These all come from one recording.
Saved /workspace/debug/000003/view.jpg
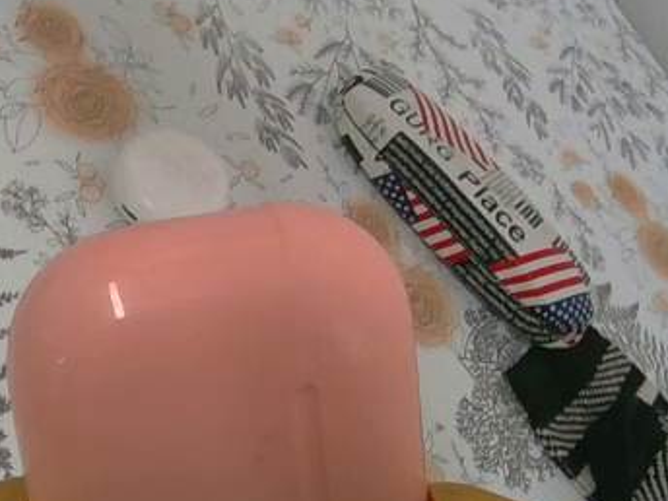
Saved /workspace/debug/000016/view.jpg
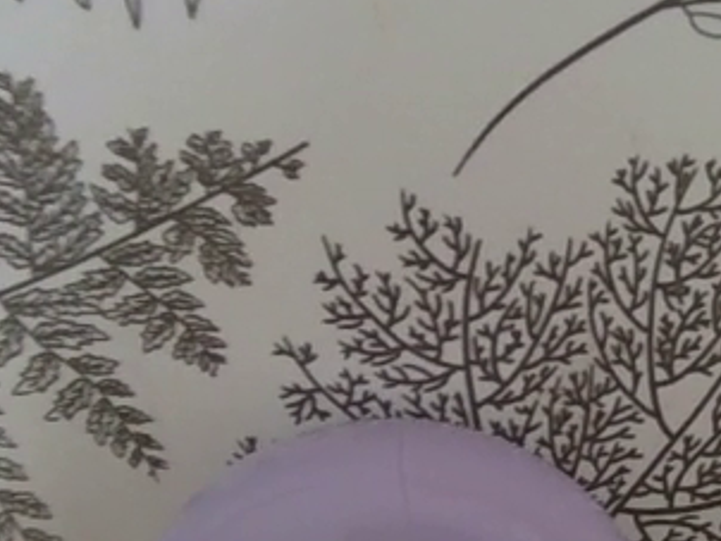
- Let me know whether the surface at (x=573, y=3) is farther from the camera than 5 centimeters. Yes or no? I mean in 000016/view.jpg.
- Yes.
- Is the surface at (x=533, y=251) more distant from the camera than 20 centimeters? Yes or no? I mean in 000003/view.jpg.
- Yes.
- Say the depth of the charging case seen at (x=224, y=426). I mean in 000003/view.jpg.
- ~7.5 centimeters.
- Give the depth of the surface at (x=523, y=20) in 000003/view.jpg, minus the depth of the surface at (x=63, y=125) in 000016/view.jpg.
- 45.5 centimeters.
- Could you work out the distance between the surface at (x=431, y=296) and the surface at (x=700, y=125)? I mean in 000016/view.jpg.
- ~2.8 centimeters.
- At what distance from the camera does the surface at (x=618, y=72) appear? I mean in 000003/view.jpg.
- ~56.5 centimeters.
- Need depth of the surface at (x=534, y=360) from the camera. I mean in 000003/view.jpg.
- ~36.8 centimeters.
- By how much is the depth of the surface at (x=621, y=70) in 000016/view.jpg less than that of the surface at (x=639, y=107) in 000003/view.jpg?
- 47.3 centimeters.
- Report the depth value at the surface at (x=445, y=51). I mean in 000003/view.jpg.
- ~47.5 centimeters.
